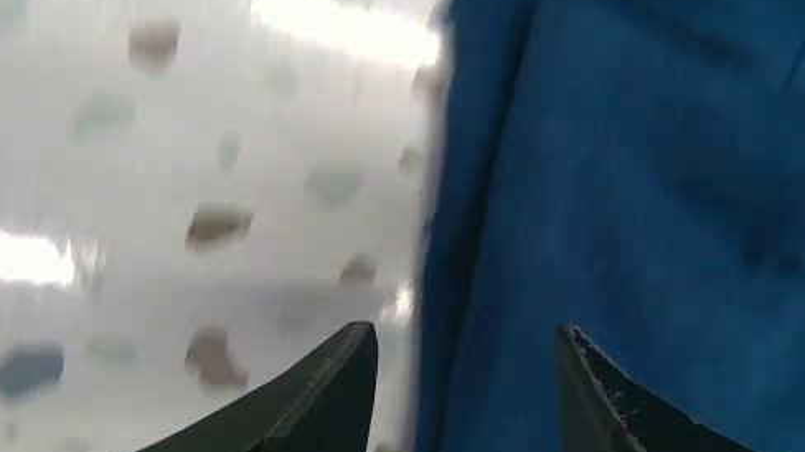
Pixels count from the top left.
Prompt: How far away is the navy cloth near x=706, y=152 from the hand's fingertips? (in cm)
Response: Looks like 10.3 cm.

